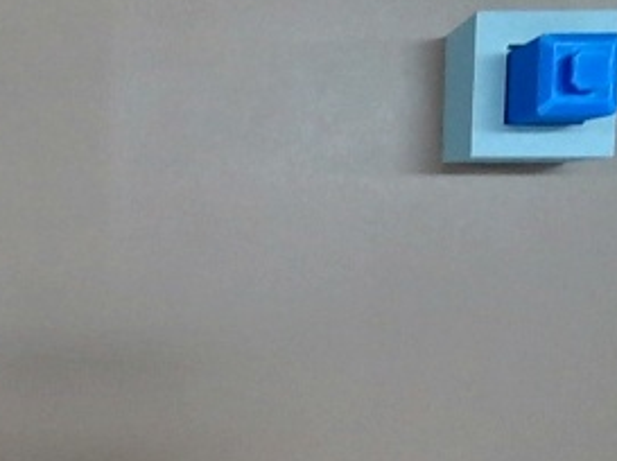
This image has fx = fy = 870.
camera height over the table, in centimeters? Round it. ~65 cm
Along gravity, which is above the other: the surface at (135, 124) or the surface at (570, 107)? the surface at (570, 107)
